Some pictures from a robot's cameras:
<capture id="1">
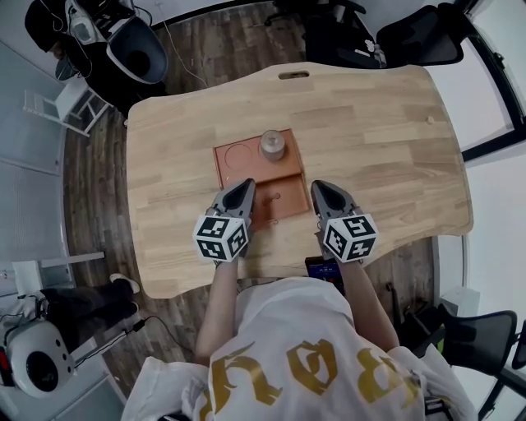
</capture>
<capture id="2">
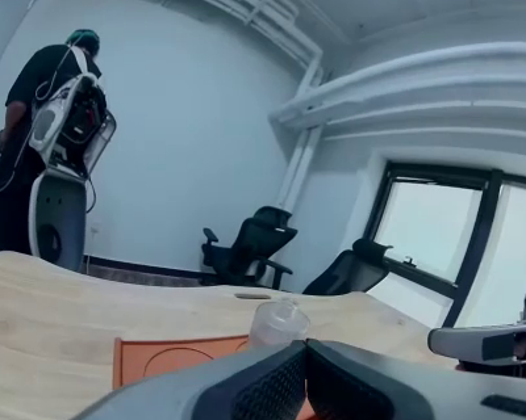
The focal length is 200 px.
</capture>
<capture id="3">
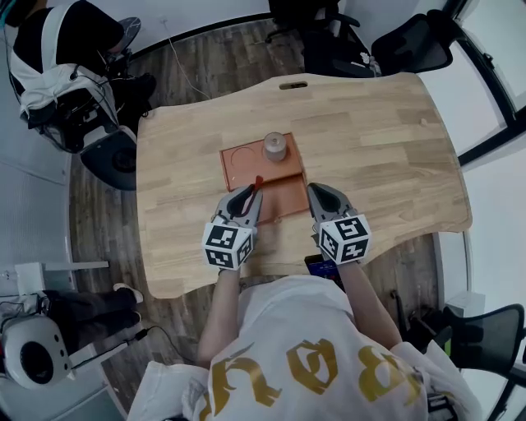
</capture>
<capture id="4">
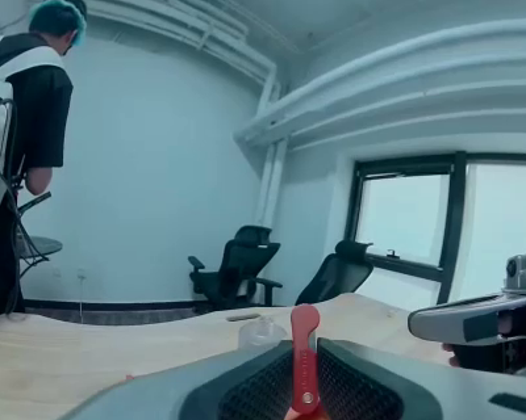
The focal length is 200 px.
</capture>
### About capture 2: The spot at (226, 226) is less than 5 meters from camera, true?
Yes.

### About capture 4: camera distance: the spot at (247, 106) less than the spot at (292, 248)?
No.

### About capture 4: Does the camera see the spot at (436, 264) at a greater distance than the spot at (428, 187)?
No.

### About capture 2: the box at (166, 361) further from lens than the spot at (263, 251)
No.

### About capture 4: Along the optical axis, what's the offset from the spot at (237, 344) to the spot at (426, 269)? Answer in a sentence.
How much farther the spot at (426, 269) is than the spot at (237, 344) from the camera: 0.66 meters.

